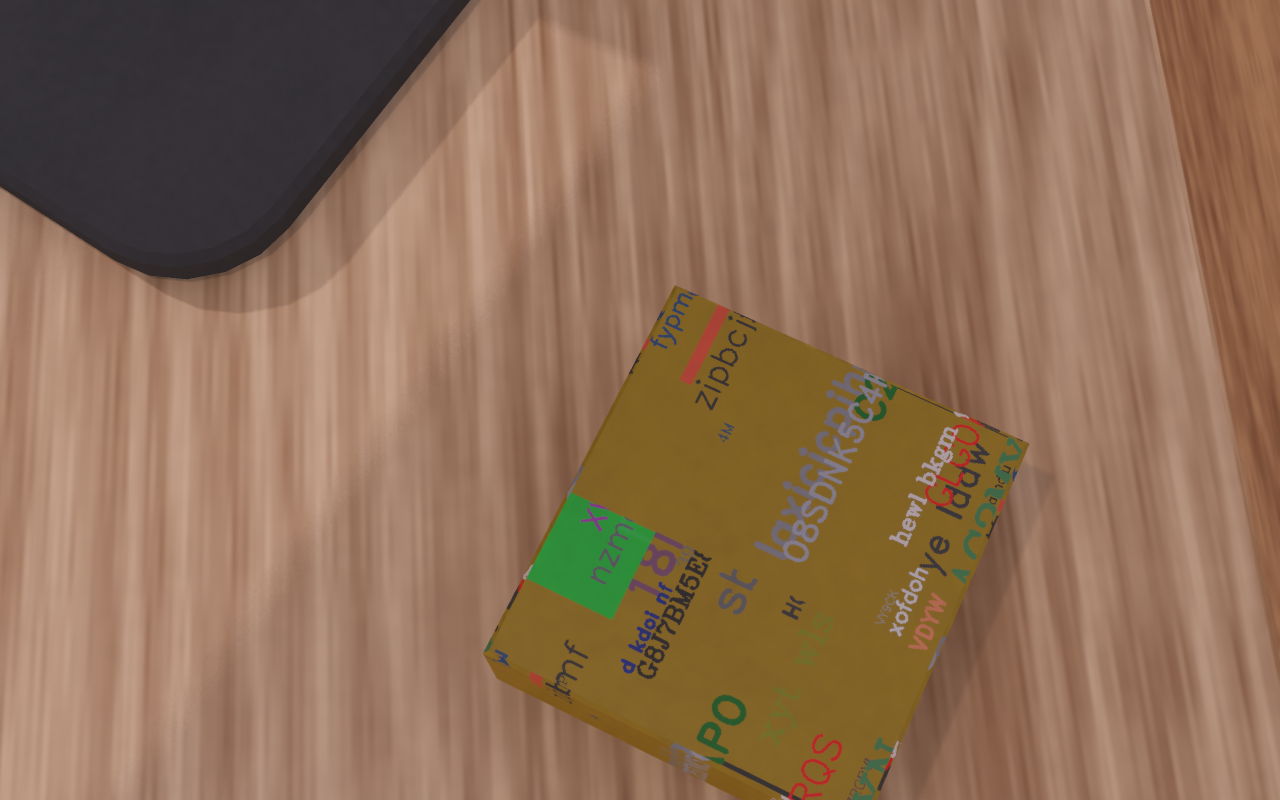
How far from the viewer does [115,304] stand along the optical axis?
32.9 cm

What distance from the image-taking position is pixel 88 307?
0.329 metres

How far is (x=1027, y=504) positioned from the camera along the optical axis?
1.032 ft

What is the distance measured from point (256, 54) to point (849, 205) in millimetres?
128

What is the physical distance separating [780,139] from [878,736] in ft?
0.434

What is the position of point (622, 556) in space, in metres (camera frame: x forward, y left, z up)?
(0.282, 0.003, -0.027)

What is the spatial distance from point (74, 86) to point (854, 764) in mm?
210

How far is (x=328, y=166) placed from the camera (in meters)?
0.333

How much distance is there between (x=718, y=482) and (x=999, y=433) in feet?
0.169

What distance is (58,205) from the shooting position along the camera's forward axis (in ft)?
1.069

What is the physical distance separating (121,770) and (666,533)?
0.368 ft

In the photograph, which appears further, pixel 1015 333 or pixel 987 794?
pixel 1015 333

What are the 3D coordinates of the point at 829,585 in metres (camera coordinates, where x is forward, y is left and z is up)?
(0.280, -0.033, -0.032)

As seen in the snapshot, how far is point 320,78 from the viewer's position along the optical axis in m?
0.335

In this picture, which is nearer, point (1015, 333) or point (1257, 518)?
point (1015, 333)

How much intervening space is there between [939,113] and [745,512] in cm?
11.0

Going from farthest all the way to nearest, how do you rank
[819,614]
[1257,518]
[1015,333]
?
[1257,518]
[1015,333]
[819,614]

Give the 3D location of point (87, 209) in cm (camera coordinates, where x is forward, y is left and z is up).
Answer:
(32.5, 11.2, 3.9)

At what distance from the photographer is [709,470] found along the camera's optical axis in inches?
11.30

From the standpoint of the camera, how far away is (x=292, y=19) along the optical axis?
33.9 centimetres

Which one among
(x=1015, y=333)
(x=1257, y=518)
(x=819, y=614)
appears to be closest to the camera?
(x=819, y=614)

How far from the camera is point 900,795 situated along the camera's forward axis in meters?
0.297
